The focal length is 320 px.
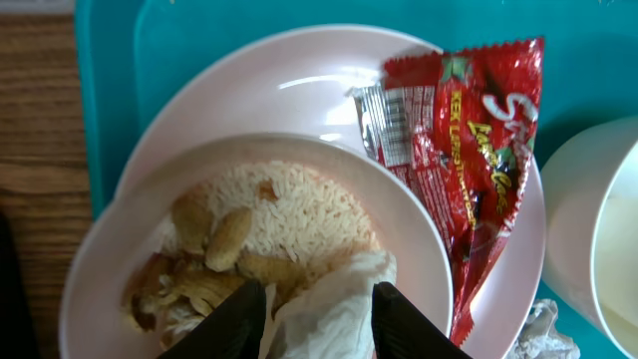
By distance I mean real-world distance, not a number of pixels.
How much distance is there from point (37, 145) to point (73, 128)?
0.015 meters

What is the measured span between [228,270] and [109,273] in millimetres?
38

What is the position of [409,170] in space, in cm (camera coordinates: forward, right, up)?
(13.8, 3.8, 0.4)

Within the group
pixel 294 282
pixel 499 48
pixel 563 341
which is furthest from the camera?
pixel 563 341

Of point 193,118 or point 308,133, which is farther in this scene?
point 308,133

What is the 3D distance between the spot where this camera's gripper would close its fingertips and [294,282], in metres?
0.031

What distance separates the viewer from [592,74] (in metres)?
0.170

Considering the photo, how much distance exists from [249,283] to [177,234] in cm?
4.9

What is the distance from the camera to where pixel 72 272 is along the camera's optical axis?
87mm

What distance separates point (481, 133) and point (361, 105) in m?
0.050

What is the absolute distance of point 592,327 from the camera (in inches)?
7.56

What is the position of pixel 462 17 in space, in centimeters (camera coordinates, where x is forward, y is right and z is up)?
(15.3, 6.7, 7.8)

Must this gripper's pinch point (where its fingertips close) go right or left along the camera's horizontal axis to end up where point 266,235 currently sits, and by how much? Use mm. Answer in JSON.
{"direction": "left", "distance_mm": 20}

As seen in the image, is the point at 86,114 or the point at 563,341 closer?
the point at 86,114

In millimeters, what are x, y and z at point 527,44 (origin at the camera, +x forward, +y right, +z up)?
(100, 64, 42)

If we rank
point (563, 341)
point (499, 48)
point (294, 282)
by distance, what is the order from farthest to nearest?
1. point (563, 341)
2. point (294, 282)
3. point (499, 48)

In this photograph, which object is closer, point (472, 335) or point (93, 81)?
point (93, 81)

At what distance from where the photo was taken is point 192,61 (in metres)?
0.133

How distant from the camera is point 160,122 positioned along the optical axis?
113 mm

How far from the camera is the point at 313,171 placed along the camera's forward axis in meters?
0.129

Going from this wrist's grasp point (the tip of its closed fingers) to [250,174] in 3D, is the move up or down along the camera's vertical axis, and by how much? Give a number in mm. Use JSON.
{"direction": "up", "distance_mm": 36}

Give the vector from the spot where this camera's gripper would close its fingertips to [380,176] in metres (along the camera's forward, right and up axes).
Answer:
(0.007, 0.020, 0.035)

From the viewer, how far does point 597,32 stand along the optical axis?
168 millimetres

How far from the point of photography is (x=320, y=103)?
140 millimetres

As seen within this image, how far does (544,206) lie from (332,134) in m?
0.102

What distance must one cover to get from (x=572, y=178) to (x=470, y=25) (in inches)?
3.31

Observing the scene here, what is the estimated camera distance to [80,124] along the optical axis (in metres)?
0.130
